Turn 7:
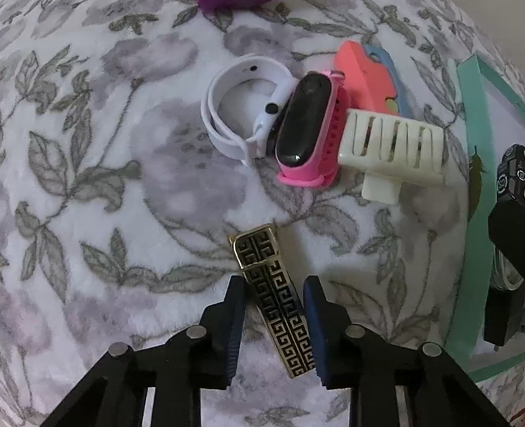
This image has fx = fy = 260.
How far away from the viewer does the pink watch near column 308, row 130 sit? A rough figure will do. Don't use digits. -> Four inches.
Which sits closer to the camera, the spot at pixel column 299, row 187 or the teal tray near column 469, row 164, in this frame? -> The spot at pixel column 299, row 187.
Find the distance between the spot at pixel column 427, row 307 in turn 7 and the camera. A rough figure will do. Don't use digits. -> Six inches.
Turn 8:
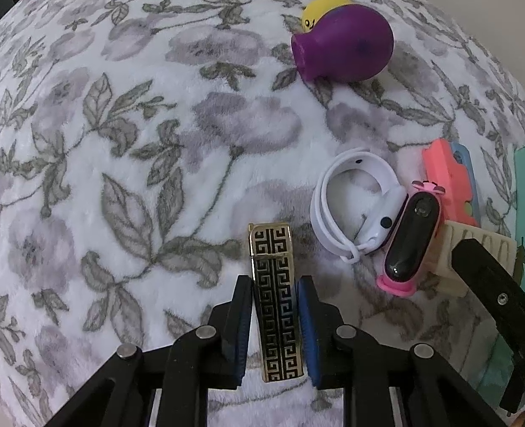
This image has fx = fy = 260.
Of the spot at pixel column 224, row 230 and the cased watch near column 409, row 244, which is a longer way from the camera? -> The spot at pixel column 224, row 230.
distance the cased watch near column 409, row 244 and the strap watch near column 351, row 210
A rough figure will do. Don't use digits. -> Two inches.
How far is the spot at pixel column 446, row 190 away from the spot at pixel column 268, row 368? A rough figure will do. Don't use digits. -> Six inches.
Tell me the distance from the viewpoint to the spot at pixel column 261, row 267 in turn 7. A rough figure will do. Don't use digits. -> Five inches.
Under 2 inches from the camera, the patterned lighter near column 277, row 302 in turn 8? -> No.
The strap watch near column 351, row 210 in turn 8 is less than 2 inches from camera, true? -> No.
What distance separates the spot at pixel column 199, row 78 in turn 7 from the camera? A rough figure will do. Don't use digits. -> Five inches.
